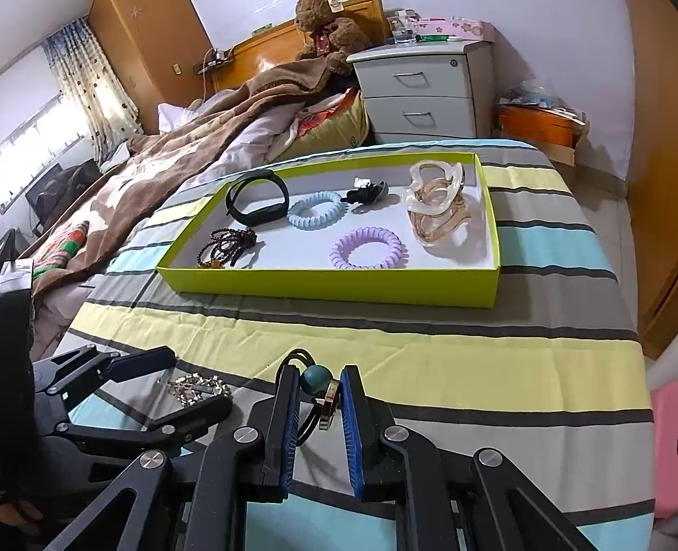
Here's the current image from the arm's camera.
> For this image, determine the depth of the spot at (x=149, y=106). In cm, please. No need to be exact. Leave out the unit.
181
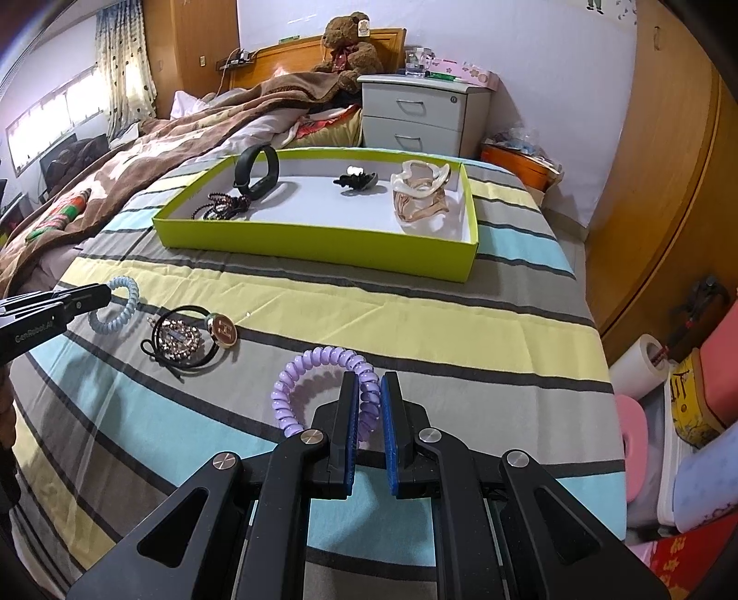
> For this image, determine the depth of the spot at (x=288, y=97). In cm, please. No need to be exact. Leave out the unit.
81
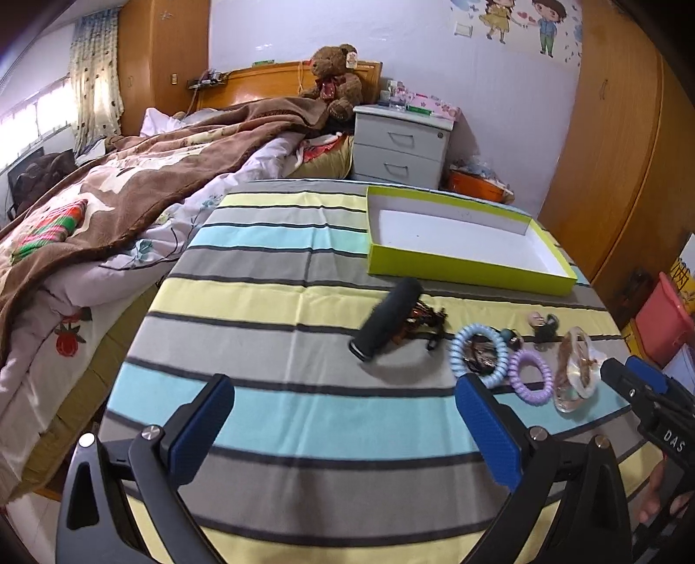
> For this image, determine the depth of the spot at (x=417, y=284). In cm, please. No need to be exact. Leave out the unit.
17
